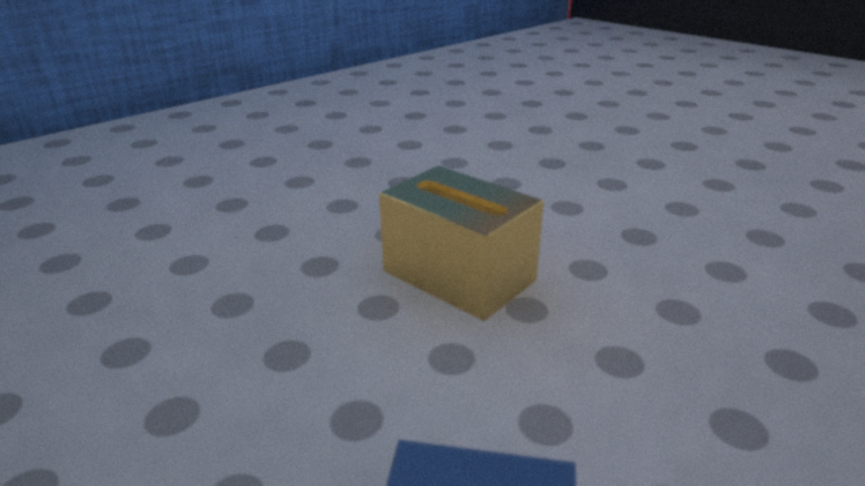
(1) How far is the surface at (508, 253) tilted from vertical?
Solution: Around 0 degrees
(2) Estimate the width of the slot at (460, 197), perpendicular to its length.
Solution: Around 1.0 centimetres
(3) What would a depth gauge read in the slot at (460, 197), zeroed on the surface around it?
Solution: Around 0.3 centimetres
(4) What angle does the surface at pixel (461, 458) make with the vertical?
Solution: Around 90 degrees
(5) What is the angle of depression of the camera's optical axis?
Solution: Around 31 degrees
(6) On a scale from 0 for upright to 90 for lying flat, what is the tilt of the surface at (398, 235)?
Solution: Around 0 degrees
